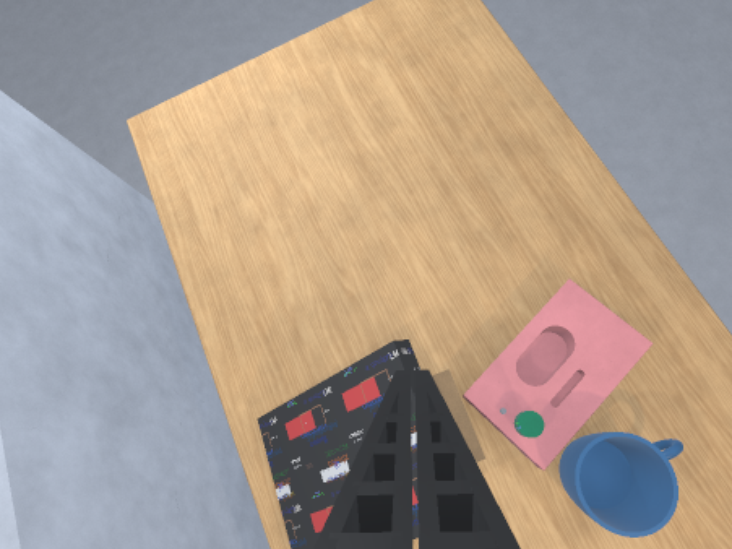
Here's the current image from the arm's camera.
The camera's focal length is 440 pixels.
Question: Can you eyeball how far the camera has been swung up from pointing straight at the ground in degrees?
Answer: 22 deg

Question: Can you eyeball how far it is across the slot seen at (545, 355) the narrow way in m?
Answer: 0.043 metres

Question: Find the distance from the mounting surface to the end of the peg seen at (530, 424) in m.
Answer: 0.027 metres

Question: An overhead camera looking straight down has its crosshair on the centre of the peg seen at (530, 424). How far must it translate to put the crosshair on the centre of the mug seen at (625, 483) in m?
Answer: 0.099 metres

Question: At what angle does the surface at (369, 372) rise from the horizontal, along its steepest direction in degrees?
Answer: 33 deg

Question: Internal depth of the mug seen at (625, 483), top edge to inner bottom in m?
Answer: 0.089 metres

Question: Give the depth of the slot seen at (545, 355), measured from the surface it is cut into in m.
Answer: 0.039 metres

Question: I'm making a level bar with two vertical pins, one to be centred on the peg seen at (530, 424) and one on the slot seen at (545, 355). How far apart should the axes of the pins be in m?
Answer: 0.083 metres

